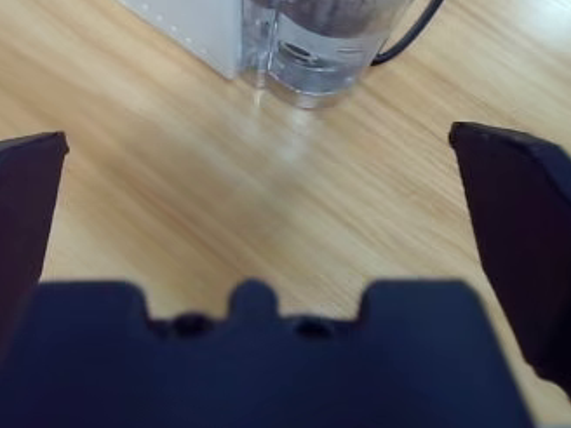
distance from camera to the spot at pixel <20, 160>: 0.095 m
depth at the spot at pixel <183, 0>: 0.266 m
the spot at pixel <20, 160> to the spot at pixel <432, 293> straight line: 0.078 m
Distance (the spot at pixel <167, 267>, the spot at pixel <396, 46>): 0.207 m
